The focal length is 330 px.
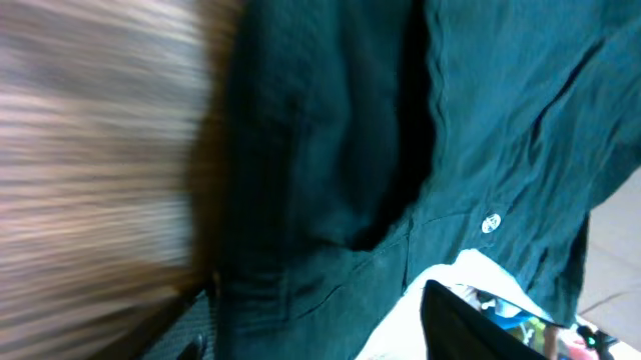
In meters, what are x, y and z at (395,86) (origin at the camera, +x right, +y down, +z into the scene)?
(0.028, -0.035, 0.122)

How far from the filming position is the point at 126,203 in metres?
0.071

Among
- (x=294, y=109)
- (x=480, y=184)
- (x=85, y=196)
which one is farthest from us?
(x=480, y=184)

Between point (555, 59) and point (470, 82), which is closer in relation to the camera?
point (470, 82)

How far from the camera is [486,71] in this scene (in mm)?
166

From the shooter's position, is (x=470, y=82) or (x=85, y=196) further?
(x=470, y=82)

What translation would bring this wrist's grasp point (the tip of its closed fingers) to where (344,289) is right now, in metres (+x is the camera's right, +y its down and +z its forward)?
(0.011, 0.015, 0.049)

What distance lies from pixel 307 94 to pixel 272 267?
0.057 metres

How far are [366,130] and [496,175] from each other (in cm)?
15.0

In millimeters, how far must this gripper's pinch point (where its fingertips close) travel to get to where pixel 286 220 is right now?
25

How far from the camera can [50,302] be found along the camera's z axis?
68 mm

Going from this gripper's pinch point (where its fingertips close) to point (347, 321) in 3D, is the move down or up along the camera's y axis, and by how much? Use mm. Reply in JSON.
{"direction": "down", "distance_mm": 34}

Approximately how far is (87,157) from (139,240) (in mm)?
23

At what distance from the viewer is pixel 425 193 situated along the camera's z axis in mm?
160

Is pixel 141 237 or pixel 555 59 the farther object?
pixel 555 59

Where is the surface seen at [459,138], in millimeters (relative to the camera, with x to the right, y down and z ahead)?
(71, -22, 166)

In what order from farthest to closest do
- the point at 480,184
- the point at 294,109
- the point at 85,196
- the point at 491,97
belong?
1. the point at 480,184
2. the point at 491,97
3. the point at 294,109
4. the point at 85,196

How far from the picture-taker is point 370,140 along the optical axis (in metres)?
0.121

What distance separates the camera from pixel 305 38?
0.085m

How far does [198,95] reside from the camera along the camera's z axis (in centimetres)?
7.4

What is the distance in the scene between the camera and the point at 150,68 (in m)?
0.065

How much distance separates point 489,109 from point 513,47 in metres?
0.035

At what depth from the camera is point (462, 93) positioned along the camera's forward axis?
0.155 m

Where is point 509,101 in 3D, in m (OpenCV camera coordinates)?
(0.114, -0.048, 0.197)

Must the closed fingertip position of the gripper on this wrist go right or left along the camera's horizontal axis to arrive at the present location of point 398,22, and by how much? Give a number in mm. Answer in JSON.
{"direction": "right", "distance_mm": 27}

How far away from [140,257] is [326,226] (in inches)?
2.44
